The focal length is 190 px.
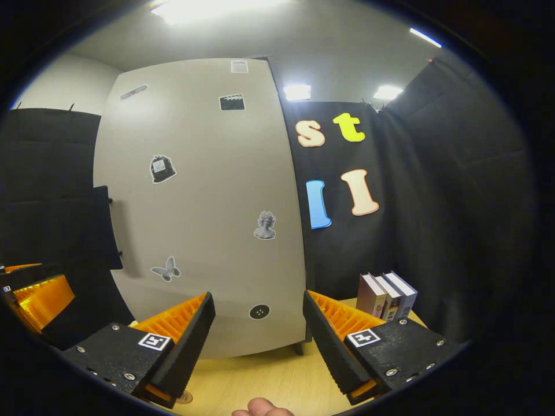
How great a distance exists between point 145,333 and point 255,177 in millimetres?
269

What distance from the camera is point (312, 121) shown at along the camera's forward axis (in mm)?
1170

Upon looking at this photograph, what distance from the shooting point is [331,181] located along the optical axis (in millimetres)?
1071

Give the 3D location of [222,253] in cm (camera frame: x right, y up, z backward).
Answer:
(-8.3, -8.0, -26.5)

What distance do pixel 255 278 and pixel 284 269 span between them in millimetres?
55

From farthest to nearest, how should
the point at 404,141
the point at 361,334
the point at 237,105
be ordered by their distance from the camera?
the point at 404,141 → the point at 237,105 → the point at 361,334

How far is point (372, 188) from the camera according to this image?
102.6 centimetres

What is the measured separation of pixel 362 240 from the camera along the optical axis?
978mm

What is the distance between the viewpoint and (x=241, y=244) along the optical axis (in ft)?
0.91

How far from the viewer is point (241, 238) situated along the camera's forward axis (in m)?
0.28

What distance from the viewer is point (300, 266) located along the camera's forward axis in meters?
0.32

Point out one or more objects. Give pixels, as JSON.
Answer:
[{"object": "pale wooden tabletop", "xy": [266, 376]}]

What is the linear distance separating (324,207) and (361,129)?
0.72 meters

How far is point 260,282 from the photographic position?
0.29 meters

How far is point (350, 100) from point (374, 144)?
1.884 feet

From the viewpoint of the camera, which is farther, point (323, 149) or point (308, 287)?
point (323, 149)

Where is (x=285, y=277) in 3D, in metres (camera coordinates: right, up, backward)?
(0.018, -0.141, -0.311)
